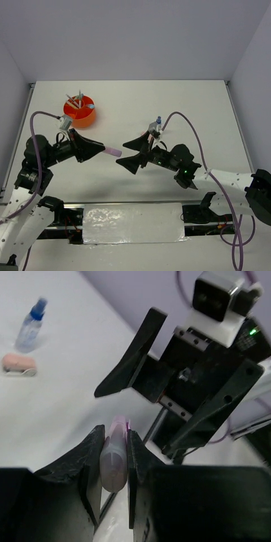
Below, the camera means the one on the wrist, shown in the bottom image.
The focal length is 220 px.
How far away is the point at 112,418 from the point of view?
1.739ft

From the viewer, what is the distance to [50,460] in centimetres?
38.3

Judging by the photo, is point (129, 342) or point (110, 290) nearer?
point (129, 342)

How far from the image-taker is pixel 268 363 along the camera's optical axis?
0.387 meters

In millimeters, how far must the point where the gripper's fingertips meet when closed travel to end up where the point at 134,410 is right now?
448

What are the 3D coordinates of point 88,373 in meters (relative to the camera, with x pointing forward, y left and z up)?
(0.553, 0.117, 0.084)

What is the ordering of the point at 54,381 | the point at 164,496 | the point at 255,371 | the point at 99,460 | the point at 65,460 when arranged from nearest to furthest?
the point at 164,496, the point at 65,460, the point at 99,460, the point at 255,371, the point at 54,381

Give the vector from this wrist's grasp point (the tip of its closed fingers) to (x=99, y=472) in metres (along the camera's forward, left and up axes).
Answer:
(-0.045, 0.004, -0.013)

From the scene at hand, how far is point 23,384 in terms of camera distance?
1.380 feet

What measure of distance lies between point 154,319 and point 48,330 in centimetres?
37.5

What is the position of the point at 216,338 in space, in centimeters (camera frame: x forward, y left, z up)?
(26.1, -9.4, 7.9)

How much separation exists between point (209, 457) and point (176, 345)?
53.4 cm

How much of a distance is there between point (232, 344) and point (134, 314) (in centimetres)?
59.2

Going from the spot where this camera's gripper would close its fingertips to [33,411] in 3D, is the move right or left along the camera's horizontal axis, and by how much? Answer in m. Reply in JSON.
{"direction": "left", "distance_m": 0.179}

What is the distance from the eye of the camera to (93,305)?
719 millimetres

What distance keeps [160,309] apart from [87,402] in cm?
46.5

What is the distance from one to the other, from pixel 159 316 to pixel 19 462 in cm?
30.5

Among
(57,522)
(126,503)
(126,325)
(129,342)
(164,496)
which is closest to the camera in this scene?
(164,496)

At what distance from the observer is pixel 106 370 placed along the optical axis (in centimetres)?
60.0

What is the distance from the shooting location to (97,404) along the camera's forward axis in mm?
521

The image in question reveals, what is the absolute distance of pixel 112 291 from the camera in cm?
79.7

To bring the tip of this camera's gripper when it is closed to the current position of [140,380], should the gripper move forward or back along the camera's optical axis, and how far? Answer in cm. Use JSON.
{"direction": "forward", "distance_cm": 14.1}

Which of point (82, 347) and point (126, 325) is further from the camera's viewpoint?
point (126, 325)

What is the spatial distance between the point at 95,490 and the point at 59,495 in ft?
0.176

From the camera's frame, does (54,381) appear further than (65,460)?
Yes

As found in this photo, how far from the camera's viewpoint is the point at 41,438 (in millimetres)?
392

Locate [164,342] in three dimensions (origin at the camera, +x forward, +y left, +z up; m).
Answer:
(0.822, -0.106, 0.235)
